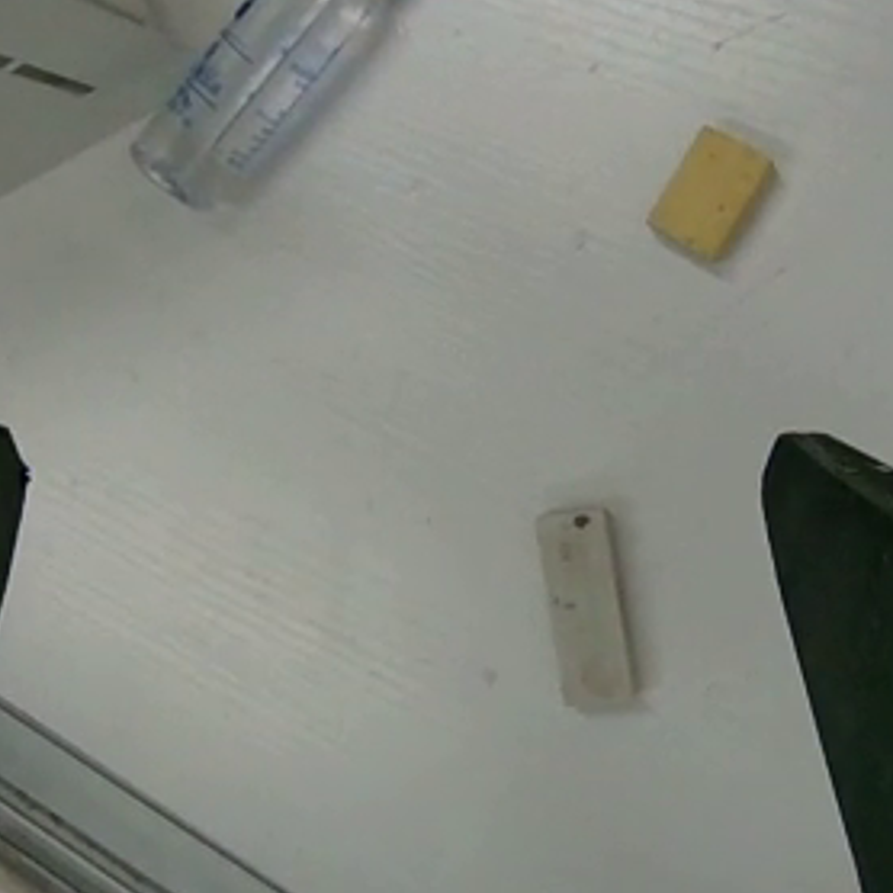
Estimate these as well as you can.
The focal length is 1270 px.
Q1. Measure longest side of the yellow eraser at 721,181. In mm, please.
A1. Approximately 32 mm

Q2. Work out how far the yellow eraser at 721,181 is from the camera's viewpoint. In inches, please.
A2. Approximately 14 in

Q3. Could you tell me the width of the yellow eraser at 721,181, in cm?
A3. Approximately 2 cm

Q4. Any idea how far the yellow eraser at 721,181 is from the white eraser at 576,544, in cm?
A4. Approximately 11 cm

